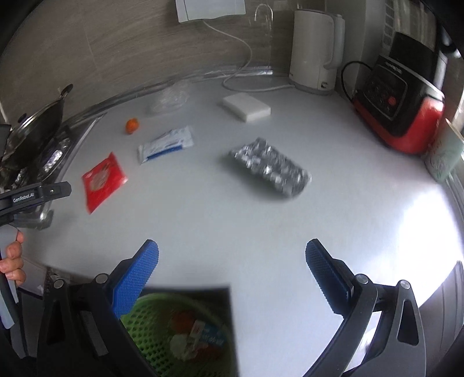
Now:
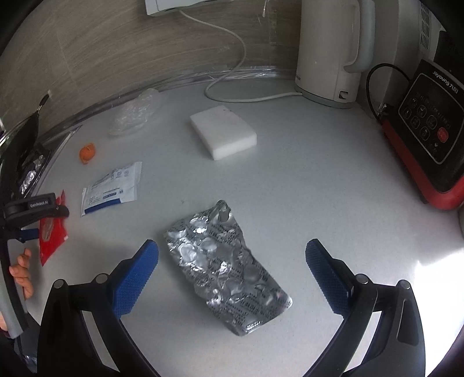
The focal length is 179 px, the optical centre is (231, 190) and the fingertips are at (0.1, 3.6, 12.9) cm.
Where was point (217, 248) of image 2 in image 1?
[261, 160]
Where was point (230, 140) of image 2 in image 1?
[255, 110]
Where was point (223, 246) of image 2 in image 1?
[265, 158]
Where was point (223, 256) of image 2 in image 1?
[266, 162]
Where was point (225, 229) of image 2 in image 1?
[265, 149]
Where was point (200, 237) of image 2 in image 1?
[250, 155]
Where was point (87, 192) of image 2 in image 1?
[145, 147]
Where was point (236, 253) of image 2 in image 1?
[274, 158]
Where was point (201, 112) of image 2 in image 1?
[229, 96]
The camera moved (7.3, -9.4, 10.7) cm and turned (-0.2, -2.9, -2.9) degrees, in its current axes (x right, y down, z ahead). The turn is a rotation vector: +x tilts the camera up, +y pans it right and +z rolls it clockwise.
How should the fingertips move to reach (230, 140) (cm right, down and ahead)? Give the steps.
Match in image 1: (255, 110)
Lens distortion: too large to triangulate
Estimated depth ≈ 21.2 cm
Right of the camera ≈ -0.2 cm
Down from the camera ≈ -6.1 cm
Offset = (right, down, depth) - fingertips = (-0.2, -6.1, 21.2) - (0.1, 3.6, 12.9) = (-0.3, -9.7, 8.3) cm
Would the fingertips close on that exact spot? no
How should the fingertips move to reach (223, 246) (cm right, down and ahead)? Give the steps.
Match in image 1: (265, 158)
Lens distortion: small
Corrected for the turn = (265, 158) rotated by (0.2, 2.9, 2.9) degrees = (276, 159)
Shift in y = 159 - 246 = -87 px
Pixels from centre = 159 - 190 = -31 px
Depth = (focal length × move down - pixels from centre × move ahead) / shift = (179 × (-9.4) - (-31) × 10.7) / (-87) = (-1682.6 - (-331.7)) / (-87) = -1350.9 / (-87) = 15.5 cm
Right of the camera ≈ -0.7 cm
Down from the camera ≈ 5.0 cm
Offset = (right, down, depth) - fingertips = (-0.7, 5.0, 15.5) - (0.1, 3.6, 12.9) = (-0.8, 1.4, 2.6) cm
Would the fingertips close on that exact spot? no
